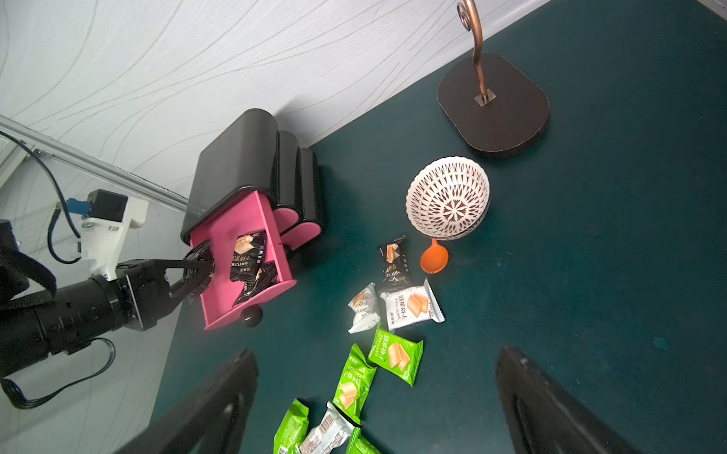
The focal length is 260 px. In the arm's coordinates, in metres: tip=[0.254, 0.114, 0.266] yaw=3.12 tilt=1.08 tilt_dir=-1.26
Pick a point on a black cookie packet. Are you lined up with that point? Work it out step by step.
Black cookie packet: at (248, 252)
Spot straight below the gripper: (489, 377)
Gap right in the picture ~ -0.304 m
Gap up in the picture ~ 0.158 m
Picture right, in the arm's axes = (cos(yaw), sin(yaw)) = (cos(3.12), sin(3.12)) = (-1.000, 0.022)
Picture up, in the arm's axes = (-sin(yaw), cos(yaw)) = (-0.022, -1.000)
Move = gap right * picture right + gap up * picture up = -0.304 * (-1.000, 0.022) + 0.158 * (-0.022, -1.000) = (0.301, -0.165) m
Goal = tip + move = (0.254, 0.114) + (0.301, -0.165) = (0.555, -0.051) m
Length of the move = sqrt(0.301**2 + (-0.165)**2) = 0.343 m
Lined up (within 0.02 m)? 0.343 >= 0.02, so no
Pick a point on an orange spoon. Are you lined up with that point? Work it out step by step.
Orange spoon: at (435, 257)
Spot straight below the gripper: (489, 377)
Gap right in the picture ~ -0.041 m
Gap up in the picture ~ 0.141 m
Picture right, in the arm's axes = (cos(yaw), sin(yaw)) = (cos(3.12), sin(3.12)) = (-1.000, 0.022)
Picture up, in the arm's axes = (-sin(yaw), cos(yaw)) = (-0.022, -1.000)
Move = gap right * picture right + gap up * picture up = -0.041 * (-1.000, 0.022) + 0.141 * (-0.022, -1.000) = (0.038, -0.142) m
Goal = tip + move = (0.254, 0.114) + (0.038, -0.142) = (0.292, -0.028) m
Length of the move = sqrt(0.038**2 + (-0.142)**2) = 0.147 m
Lined up (within 0.02 m)? 0.147 >= 0.02, so no
